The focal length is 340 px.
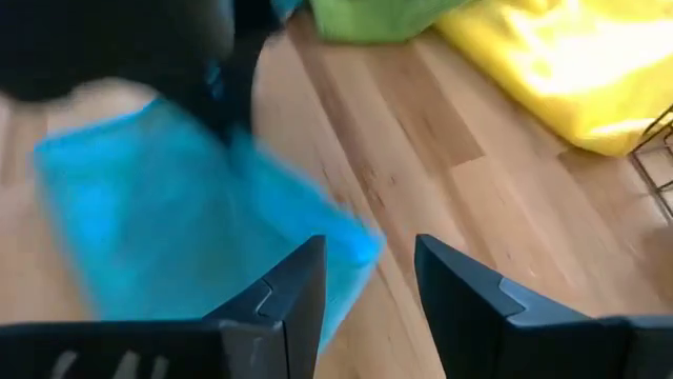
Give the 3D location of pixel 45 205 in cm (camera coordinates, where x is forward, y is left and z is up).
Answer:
(21.6, 18.8, -1.0)

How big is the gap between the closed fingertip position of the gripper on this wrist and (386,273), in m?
0.099

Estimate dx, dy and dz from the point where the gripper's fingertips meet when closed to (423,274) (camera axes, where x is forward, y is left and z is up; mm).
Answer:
(-13, -13, -5)

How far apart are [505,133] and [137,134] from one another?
0.839ft

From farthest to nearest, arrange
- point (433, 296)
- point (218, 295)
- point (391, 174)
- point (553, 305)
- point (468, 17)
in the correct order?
point (468, 17), point (391, 174), point (218, 295), point (433, 296), point (553, 305)

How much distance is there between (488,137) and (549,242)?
0.080 m

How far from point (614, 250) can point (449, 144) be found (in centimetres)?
12.0

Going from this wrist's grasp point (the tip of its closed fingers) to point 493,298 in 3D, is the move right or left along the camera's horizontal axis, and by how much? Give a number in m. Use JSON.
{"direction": "right", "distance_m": 0.019}

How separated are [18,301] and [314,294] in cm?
21.5

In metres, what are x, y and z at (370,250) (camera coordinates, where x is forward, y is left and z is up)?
(0.206, -0.019, -0.036)

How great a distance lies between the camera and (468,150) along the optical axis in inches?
9.27

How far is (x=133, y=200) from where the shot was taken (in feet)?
0.702

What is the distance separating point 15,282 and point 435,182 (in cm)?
26.2

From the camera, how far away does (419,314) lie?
194 mm

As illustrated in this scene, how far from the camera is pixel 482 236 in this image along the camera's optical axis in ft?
0.694

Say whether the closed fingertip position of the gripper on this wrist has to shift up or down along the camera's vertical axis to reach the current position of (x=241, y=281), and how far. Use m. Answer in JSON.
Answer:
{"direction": "down", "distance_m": 0.034}

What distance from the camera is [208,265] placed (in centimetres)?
20.0

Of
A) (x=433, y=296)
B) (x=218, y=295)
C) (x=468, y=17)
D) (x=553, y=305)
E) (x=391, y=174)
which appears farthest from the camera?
(x=468, y=17)

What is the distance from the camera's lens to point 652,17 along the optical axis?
0.279 m

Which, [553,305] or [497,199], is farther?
[497,199]

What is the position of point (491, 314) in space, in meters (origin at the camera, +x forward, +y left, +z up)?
(0.062, -0.028, -0.023)

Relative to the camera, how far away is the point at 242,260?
20.2cm

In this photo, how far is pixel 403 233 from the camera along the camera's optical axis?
0.695 feet

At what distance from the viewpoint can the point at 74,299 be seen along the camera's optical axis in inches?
7.65

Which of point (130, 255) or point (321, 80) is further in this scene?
point (321, 80)

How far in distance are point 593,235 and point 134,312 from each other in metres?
0.278

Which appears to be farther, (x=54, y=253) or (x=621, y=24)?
(x=621, y=24)
